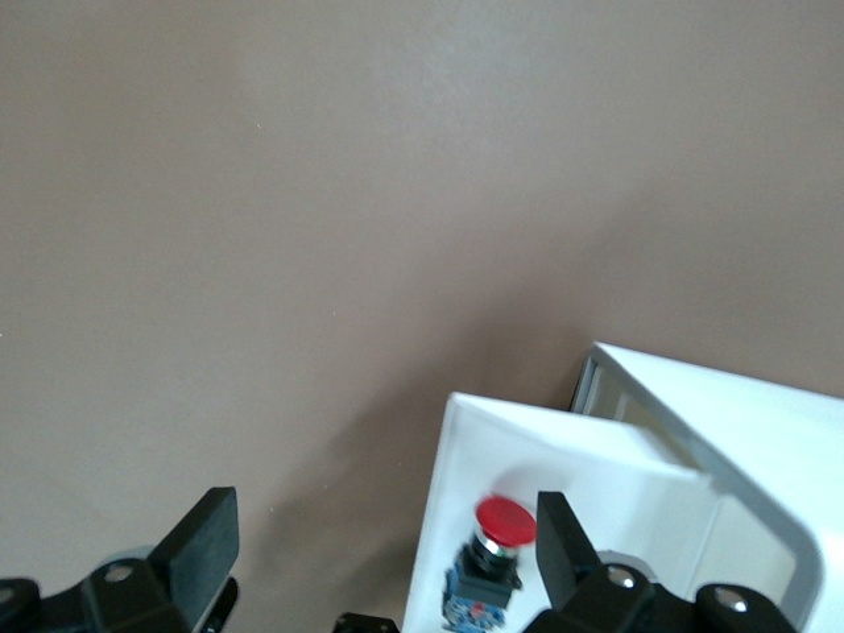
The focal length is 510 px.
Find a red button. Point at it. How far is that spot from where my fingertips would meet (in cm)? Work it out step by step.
Where the fingertips would meet: at (391, 504), depth ~ 16.4 cm
Red button: at (508, 524), depth ~ 27.8 cm
Ahead = object depth - fingertip depth = 27.8 - 16.4 = 11.4 cm
Right of the fingertips ~ 5.6 cm
Down from the fingertips ~ 5.3 cm
Straight-line distance = sqrt(ahead**2 + right**2 + down**2) = sqrt(11.4**2 + 5.6**2 + 5.3**2) = 13.8 cm
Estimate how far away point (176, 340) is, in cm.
46.6
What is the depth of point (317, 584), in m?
0.53
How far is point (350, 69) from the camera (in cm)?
39.5
